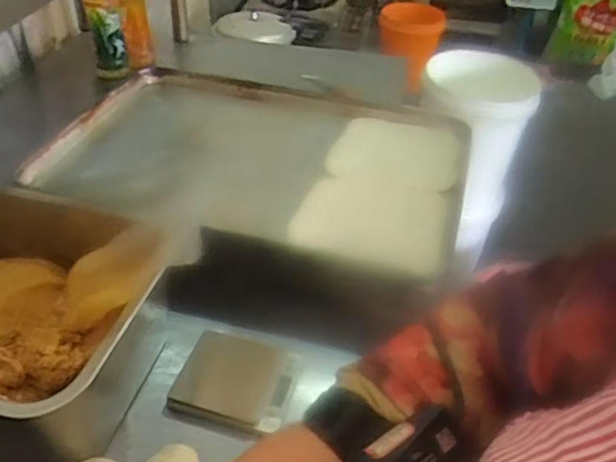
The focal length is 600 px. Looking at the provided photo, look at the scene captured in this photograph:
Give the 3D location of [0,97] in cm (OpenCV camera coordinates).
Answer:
(-63.0, -27.4, 121.4)

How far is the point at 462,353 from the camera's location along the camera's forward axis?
37.0cm

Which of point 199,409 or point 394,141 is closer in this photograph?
point 199,409

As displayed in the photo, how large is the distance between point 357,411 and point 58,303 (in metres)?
0.359

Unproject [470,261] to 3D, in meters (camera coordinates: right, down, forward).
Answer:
(0.514, 0.096, 1.887)

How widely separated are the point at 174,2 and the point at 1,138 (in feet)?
1.853

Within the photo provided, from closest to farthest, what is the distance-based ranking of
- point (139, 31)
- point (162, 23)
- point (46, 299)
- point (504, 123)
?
point (46, 299) → point (139, 31) → point (504, 123) → point (162, 23)

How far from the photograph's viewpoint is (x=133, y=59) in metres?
1.261

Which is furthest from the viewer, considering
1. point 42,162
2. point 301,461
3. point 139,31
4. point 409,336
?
point 139,31

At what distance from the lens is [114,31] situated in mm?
1182

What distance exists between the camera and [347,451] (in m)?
0.341

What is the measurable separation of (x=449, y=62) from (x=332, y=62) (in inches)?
19.55

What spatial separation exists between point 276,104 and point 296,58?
1.358 feet

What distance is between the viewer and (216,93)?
106.7cm

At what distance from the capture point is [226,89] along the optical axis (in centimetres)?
106.1

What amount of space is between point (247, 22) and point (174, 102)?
43.13 inches

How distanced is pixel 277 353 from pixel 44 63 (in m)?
0.982

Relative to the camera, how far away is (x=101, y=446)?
0.605 meters

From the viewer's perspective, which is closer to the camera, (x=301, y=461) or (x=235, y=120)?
(x=301, y=461)

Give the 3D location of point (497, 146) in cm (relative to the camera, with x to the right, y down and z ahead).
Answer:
(51.6, -23.0, 162.3)

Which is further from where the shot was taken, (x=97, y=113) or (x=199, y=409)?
(x=97, y=113)

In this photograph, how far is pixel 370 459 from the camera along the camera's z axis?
1.042 feet

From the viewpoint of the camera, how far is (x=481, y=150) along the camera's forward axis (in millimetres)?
1613
